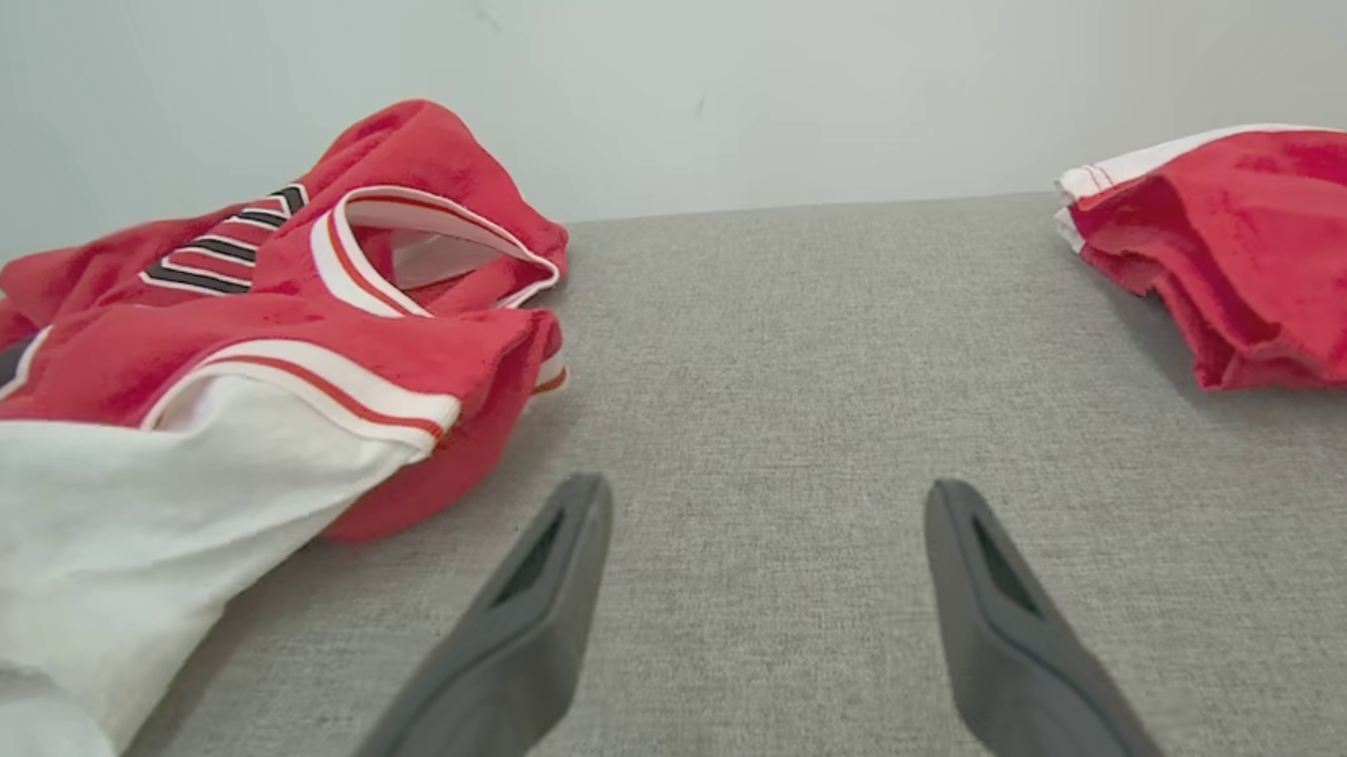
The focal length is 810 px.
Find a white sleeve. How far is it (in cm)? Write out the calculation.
Location: (64, 537)
Opposite edges: (100, 426), (139, 724)
Apparent size = √((139 − 100)² + (724 − 426)²) = 301 px
Physical size ≈ 6.4 cm
Distance from the camera = focal length × physical size ÷ apparent size = 810 × 6.4 ÷ 301 = 17.2 cm
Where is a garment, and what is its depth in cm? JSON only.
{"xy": [246, 376], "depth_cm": 17.7}
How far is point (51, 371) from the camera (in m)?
0.196
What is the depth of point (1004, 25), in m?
0.610
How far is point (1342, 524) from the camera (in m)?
0.204
